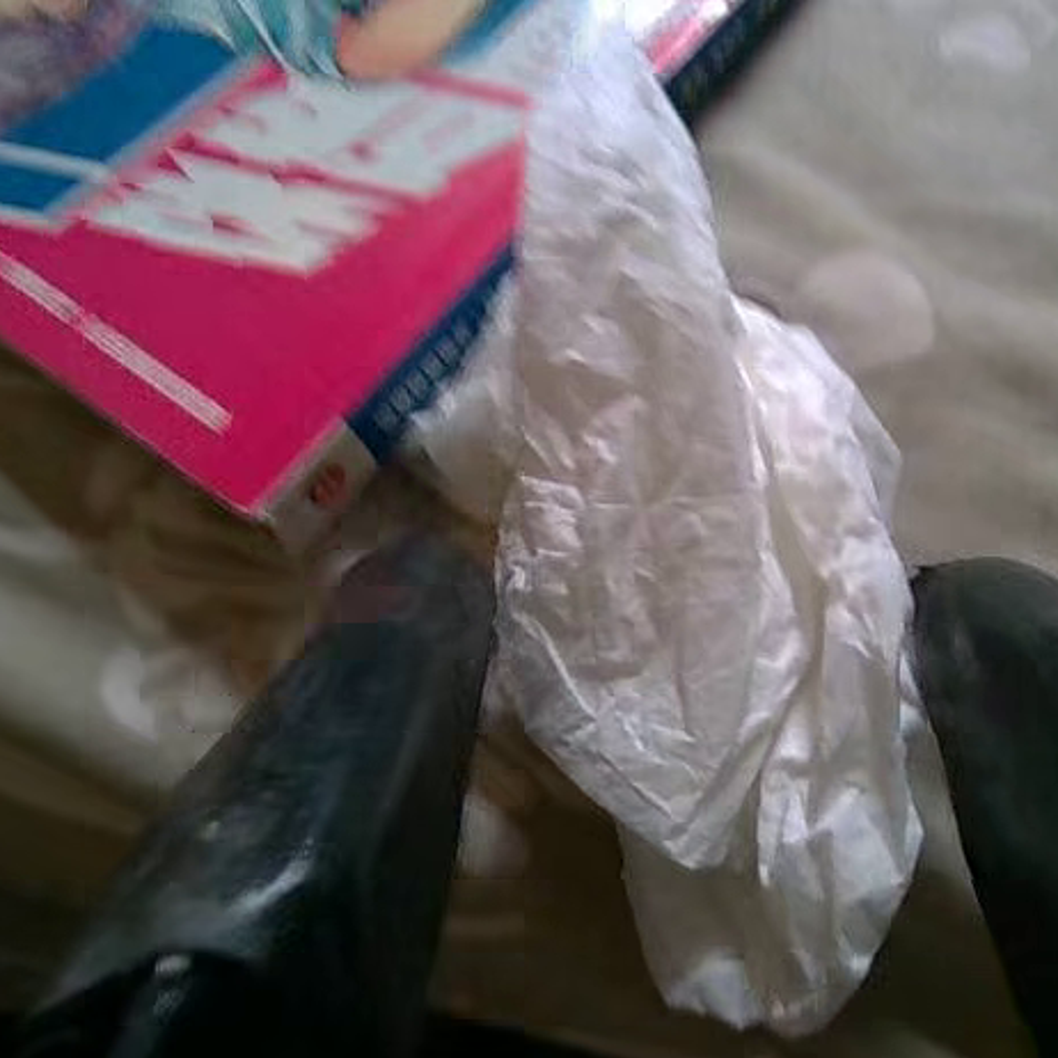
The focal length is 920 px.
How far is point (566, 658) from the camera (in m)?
0.099
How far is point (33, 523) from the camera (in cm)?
13.1
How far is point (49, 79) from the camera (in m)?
0.138
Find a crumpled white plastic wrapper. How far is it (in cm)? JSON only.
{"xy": [695, 619], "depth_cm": 9.5}
